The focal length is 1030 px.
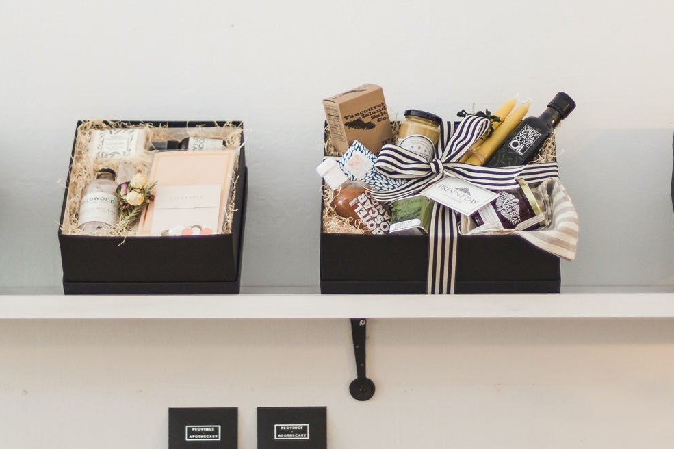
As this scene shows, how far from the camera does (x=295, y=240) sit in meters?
2.04

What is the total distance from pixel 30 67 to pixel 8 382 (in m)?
0.63

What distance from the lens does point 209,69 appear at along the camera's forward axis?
6.77 feet

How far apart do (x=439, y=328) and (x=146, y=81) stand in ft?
2.51

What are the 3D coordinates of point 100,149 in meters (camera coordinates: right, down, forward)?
(-0.44, -0.14, 1.91)

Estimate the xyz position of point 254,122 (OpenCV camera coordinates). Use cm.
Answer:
(-17, -20, 206)

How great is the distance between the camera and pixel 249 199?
205 cm

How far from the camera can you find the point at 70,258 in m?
1.79

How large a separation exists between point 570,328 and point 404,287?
43 cm

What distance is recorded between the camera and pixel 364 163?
5.87ft

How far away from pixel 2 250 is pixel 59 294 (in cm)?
19

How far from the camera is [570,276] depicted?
6.64 ft

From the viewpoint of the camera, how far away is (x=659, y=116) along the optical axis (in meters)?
2.05

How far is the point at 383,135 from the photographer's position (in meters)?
1.90

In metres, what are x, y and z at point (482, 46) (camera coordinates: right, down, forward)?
(0.29, -0.35, 2.05)

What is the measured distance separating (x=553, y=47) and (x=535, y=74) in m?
0.06

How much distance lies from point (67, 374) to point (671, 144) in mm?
1283

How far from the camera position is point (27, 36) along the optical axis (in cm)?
207
